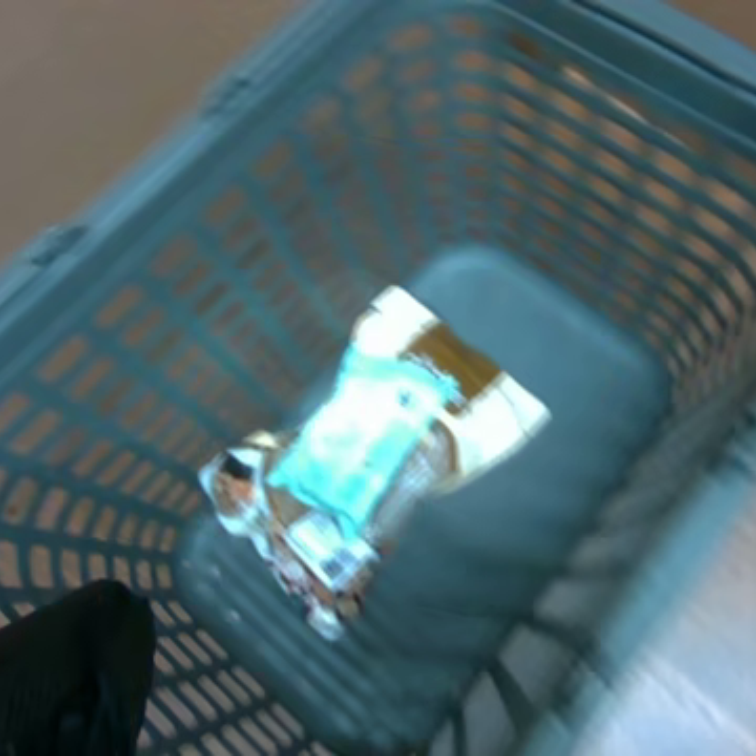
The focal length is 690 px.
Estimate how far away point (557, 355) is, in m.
0.54
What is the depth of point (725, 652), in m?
0.48
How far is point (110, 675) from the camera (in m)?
0.09
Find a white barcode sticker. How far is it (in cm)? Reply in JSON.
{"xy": [332, 555], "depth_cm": 45.6}
